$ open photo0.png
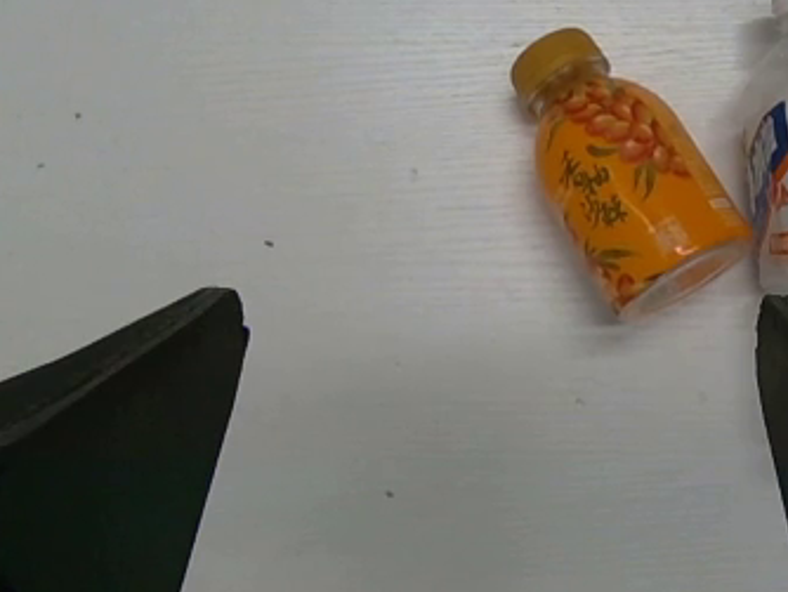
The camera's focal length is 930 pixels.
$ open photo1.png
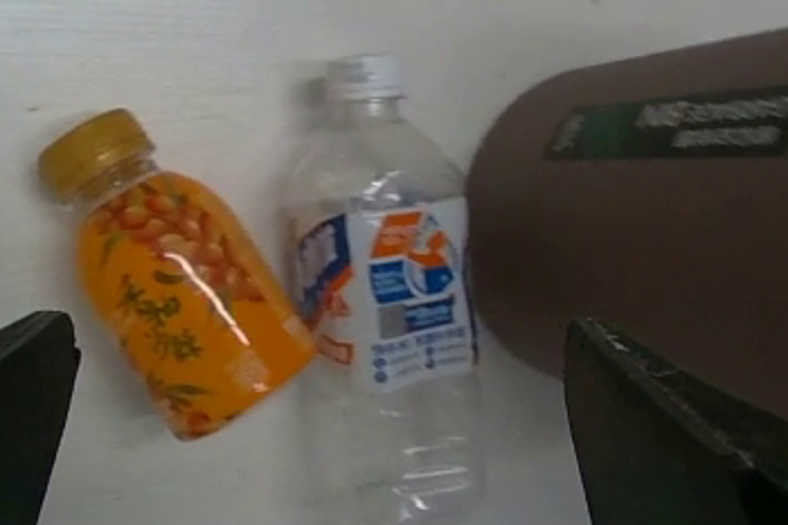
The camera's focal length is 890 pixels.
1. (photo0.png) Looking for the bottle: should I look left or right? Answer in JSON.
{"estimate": "right"}
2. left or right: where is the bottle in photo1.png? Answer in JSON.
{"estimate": "left"}
